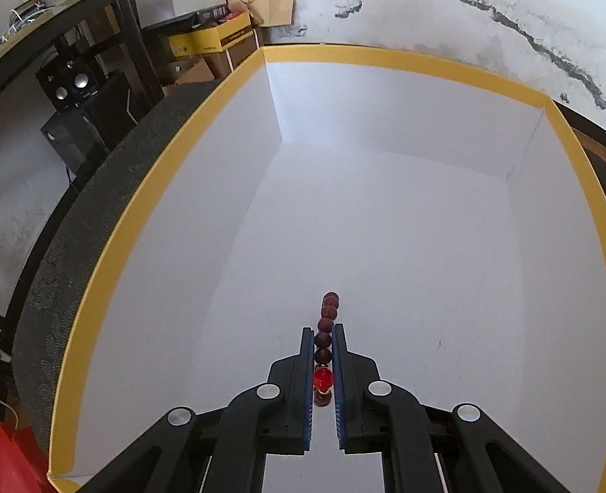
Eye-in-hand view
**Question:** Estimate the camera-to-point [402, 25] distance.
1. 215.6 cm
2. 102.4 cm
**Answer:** 2

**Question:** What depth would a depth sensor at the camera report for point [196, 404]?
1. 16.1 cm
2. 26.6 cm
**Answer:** 1

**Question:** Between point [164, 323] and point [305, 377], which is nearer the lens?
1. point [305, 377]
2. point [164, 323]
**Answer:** 1

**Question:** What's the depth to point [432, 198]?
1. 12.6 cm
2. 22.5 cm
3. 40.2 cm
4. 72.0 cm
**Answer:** 2

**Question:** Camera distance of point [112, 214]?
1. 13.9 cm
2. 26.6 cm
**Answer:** 2

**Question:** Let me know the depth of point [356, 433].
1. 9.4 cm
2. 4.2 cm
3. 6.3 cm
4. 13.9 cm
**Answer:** 3

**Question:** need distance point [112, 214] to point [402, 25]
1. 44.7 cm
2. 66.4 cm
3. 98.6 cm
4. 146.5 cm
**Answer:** 4

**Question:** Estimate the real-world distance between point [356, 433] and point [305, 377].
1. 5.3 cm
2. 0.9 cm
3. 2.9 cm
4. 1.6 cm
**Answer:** 3

